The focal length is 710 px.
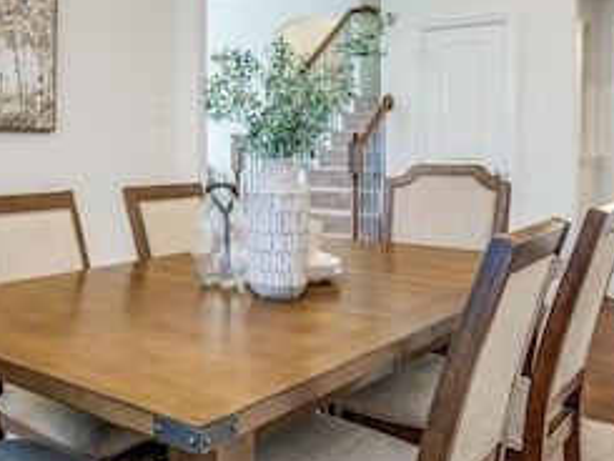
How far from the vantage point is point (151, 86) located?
372 cm

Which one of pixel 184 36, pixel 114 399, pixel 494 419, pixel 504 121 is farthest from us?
pixel 504 121

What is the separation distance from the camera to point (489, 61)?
5388mm

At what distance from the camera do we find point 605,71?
581 centimetres

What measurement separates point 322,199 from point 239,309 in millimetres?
4931

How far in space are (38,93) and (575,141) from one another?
12.0ft

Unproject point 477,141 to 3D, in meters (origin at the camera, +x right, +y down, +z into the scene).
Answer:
(1.17, -0.67, 5.53)

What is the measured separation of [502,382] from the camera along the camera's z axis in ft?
4.70

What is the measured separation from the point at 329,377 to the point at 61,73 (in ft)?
8.16

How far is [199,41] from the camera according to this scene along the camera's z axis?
3.89 metres

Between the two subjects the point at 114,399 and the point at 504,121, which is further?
the point at 504,121

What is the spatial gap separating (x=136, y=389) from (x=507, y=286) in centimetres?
59

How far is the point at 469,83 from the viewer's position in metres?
5.48

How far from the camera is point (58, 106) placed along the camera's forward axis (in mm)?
3184

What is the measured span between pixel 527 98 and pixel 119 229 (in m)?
3.12

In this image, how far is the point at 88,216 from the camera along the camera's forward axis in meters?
3.42

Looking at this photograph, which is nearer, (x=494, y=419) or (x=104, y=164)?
(x=494, y=419)

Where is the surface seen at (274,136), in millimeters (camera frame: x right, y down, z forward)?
(-84, -219, 1644)

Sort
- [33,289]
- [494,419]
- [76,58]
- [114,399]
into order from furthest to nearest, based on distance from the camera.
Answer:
[76,58] > [33,289] > [494,419] > [114,399]

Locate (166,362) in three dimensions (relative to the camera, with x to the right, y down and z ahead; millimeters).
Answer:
(-248, 223, 1232)

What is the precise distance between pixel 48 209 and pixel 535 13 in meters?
4.07

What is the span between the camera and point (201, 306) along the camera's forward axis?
165 centimetres

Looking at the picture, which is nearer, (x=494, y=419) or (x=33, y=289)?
(x=494, y=419)
